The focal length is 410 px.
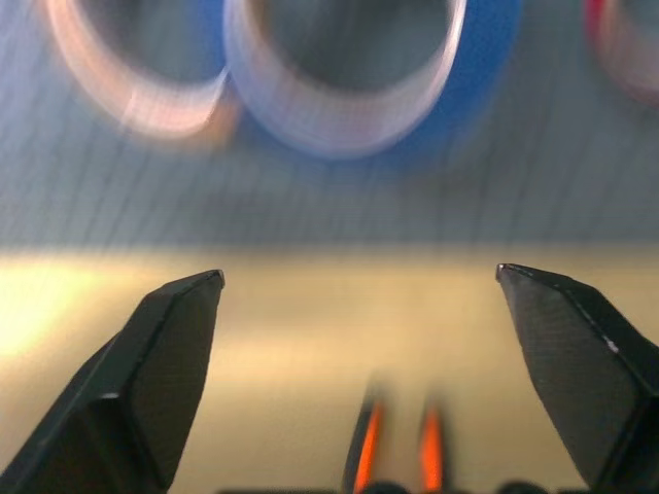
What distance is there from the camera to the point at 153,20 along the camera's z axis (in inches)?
7.64

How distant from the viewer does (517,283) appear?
0.096 meters

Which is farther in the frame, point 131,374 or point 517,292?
point 517,292

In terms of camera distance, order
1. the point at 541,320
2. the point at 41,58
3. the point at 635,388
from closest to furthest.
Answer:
1. the point at 635,388
2. the point at 541,320
3. the point at 41,58

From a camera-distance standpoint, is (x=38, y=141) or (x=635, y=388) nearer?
(x=635, y=388)

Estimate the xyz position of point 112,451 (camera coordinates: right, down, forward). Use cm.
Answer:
(-3.2, 3.1, 6.1)

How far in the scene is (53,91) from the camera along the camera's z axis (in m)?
0.233

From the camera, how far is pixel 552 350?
0.264ft

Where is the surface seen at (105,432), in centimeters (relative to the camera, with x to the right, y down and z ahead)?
(-3.3, 2.8, 6.0)

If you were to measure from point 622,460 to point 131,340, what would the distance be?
0.270 feet

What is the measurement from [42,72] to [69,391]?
0.237 meters

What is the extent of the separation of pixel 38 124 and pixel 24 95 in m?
0.018

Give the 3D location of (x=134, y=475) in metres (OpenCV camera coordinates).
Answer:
(-0.031, 0.037, 0.065)

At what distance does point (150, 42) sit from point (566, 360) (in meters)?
0.221

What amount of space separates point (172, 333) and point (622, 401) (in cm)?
7.6

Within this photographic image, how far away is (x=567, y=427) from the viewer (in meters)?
0.076

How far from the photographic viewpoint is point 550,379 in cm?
8.2

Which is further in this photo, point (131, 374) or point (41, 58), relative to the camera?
point (41, 58)

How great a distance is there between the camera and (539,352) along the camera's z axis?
0.281 ft

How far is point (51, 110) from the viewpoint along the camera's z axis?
24.2 centimetres

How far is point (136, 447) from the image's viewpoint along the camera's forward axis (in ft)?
0.208

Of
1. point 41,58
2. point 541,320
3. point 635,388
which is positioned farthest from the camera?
point 41,58

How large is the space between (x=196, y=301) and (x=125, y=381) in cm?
2.7
